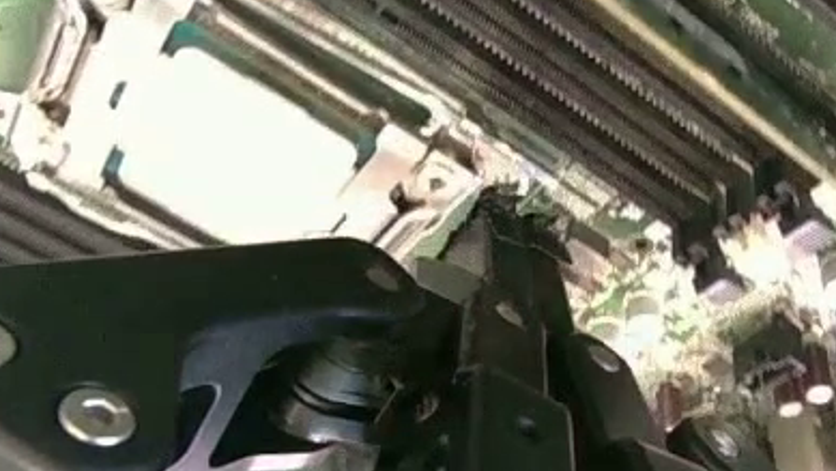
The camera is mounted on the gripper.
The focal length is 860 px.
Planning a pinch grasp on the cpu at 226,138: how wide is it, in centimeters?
About 4.6 centimeters, judging by the image.

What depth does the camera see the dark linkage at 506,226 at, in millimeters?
It's roughly 157 millimeters from the lens.

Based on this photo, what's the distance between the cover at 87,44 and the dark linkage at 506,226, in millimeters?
About 84 millimeters.

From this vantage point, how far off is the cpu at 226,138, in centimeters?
Close to 16.5 centimeters.

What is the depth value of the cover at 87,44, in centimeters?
15.7 centimeters from the camera.

